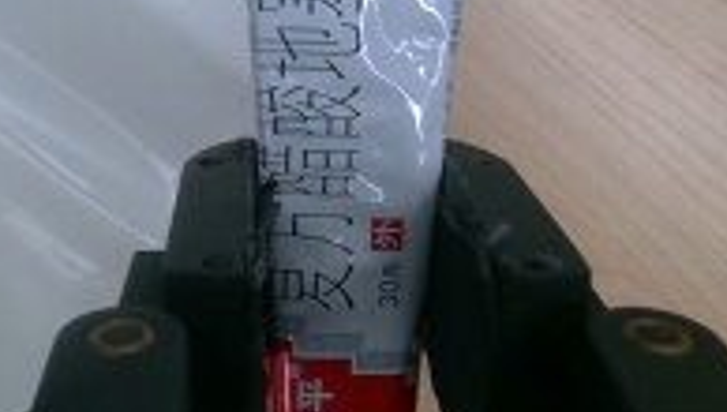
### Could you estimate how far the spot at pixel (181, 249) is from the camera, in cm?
It's 7.8 cm away.

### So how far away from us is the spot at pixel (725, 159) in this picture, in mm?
Approximately 269 mm.

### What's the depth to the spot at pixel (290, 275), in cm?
Approximately 9.4 cm.

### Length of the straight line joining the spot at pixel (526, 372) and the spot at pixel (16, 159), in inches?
That's roughly 8.9 in.

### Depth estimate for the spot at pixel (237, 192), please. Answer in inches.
Somewhere near 3.5 in.

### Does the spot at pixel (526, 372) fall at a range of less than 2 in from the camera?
No

